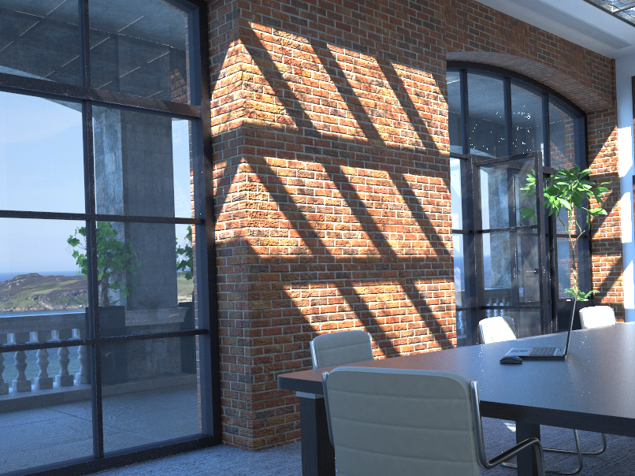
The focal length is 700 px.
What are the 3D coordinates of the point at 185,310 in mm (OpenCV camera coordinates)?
(-982, 544, 5204)

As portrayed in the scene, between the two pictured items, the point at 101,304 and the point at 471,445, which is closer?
the point at 471,445

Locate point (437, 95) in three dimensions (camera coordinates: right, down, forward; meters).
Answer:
(1.13, -1.34, 6.64)

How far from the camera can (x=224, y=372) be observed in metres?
5.21

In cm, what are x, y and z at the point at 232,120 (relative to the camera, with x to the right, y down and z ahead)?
(-62, -85, 517)

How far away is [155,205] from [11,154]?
3.36 feet

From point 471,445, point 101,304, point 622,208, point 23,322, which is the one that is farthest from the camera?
point 622,208

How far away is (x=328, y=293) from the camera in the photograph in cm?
553

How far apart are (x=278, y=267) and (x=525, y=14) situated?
4358 mm

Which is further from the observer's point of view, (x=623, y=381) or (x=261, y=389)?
(x=261, y=389)

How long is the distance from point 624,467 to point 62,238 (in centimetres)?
384

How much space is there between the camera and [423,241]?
6.36 metres

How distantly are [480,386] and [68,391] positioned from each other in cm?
312

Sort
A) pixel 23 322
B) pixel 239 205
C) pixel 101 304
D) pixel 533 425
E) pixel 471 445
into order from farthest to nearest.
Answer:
pixel 239 205, pixel 101 304, pixel 23 322, pixel 533 425, pixel 471 445

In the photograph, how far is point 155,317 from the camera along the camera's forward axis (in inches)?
198

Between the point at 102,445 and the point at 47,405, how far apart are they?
1.51ft

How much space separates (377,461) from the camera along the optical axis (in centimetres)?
217

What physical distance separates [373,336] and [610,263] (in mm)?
4776

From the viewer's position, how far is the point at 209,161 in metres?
5.34

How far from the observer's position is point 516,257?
730cm

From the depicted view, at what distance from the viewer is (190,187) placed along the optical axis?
5315 millimetres

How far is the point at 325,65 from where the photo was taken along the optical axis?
568cm

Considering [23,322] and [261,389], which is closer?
[23,322]
